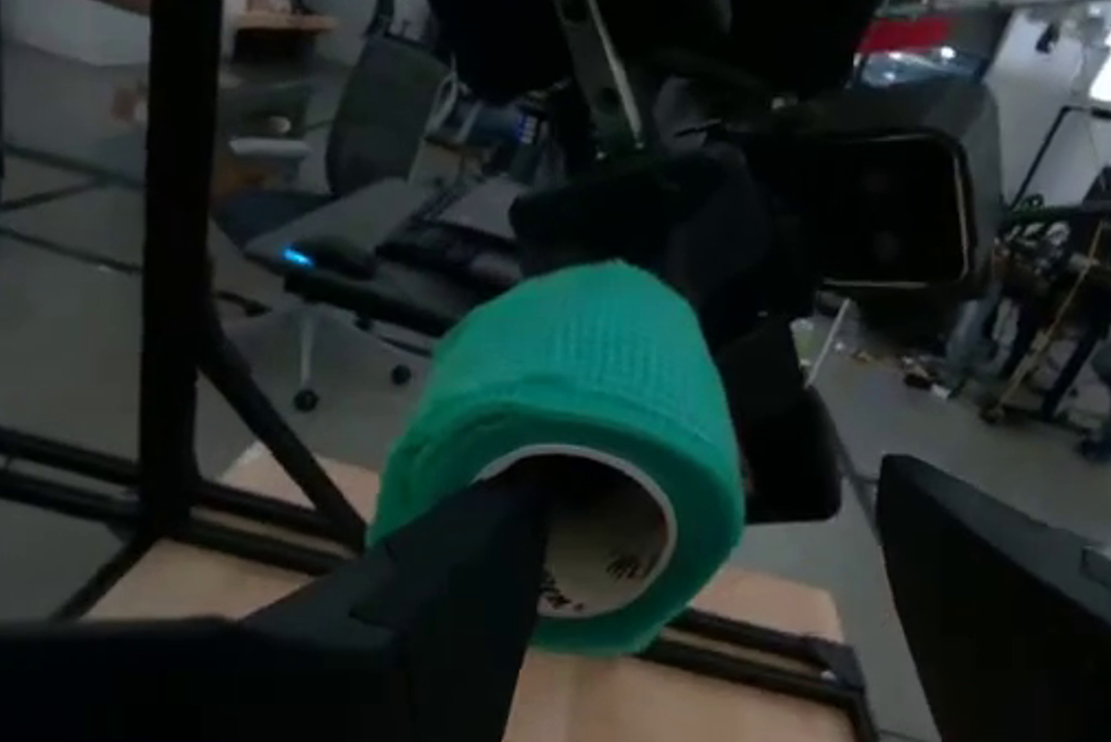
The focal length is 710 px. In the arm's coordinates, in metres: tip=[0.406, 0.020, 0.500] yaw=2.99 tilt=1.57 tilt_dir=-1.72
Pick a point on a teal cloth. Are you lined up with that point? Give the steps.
Teal cloth: at (573, 364)
Spot straight below the gripper: (698, 486)
Error right in the picture ≈ -0.024 m
Error up in the picture ≈ -0.002 m
Picture right, in the arm's axes = (cos(yaw), sin(yaw)) = (cos(2.99), sin(2.99)) = (-0.989, 0.151)
Picture up, in the arm's axes = (-sin(yaw), cos(yaw)) = (-0.151, -0.989)
Move = error right × picture right + error up × picture up = -0.024 × (-0.989, 0.151) + (-0.002) × (-0.151, -0.989) = (0.024, -0.002) m
New position = tip + move = (0.406, 0.020) + (0.024, -0.002) = (0.430, 0.018) m
Length of the move = √(0.024² + (-0.002)²) = 0.024 m
Lined up (within 0.02 m)? 0.024 ≥ 0.02, so no
